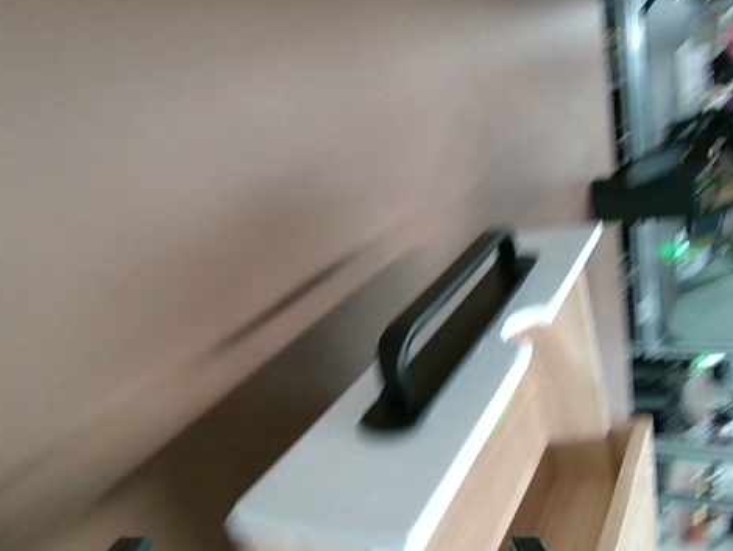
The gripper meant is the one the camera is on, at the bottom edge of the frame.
Tell me the along-axis distance from the gripper's tips to the black bar handle at (401, 333). (Unit: millimetres) No need to be exact.
around 115mm
Figure out whether the black bar handle at (401, 333) lies left or right of the hand.
right
Tell me whether the hand should shift up or down, as the wrist camera sees it, to point at the black bar handle at (401, 333).
up
